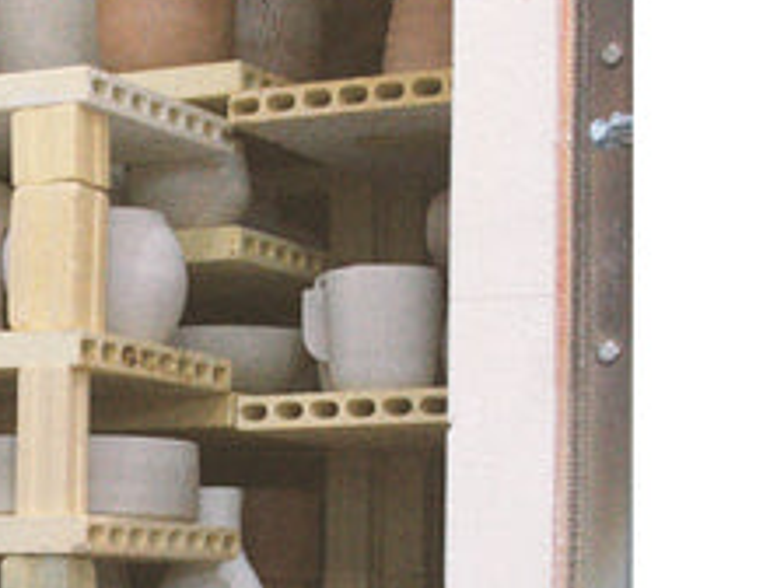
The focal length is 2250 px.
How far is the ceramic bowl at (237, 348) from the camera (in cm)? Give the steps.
Edges: (178, 344), (302, 344)
True size ≈ 12.4 cm
Apparent size = 302 - 178 = 124 px
Depth = focal length · true size / apparent size = 2250 · 12.4 / 124 = 225.0 cm
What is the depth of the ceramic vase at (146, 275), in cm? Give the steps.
Edges: (146, 209), (146, 344)
True size ≈ 12.8 cm
Apparent size = 344 - 209 = 135 px
Depth = focal length · true size / apparent size = 2250 · 12.8 / 135 = 213.3 cm
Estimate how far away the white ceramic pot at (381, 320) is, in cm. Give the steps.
Edges: (301, 328), (443, 328)
True size ≈ 13.3 cm
Apparent size = 443 - 301 = 142 px
Depth = focal length · true size / apparent size = 2250 · 13.3 / 142 = 210.7 cm
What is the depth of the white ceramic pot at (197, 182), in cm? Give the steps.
Edges: (129, 204), (248, 169)
True size ≈ 12.2 cm
Apparent size = √((248 - 129)² + (204 - 169)²) = 124 px
Depth = focal length · true size / apparent size = 2250 · 12.2 / 124 = 221.4 cm
